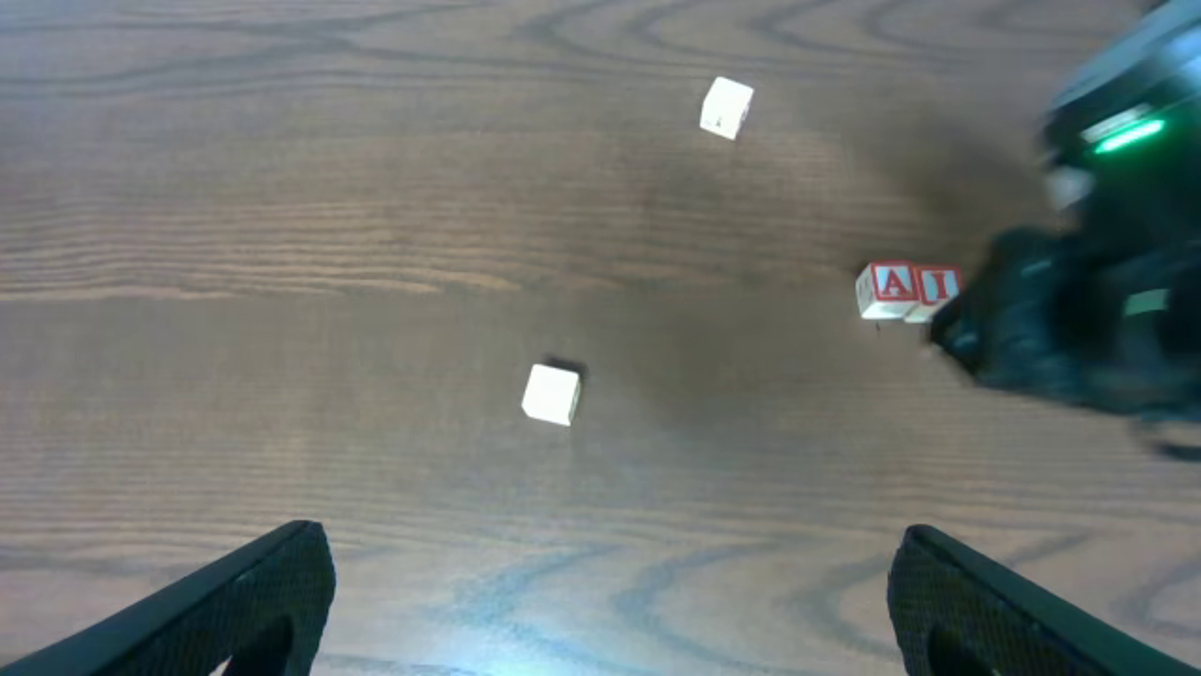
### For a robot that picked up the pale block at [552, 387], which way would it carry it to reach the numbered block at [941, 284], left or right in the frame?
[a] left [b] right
[b] right

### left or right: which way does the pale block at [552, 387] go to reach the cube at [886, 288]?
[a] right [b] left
[a] right

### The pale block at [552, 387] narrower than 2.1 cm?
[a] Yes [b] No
[b] No

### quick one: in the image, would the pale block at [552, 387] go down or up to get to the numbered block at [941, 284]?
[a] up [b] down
[a] up

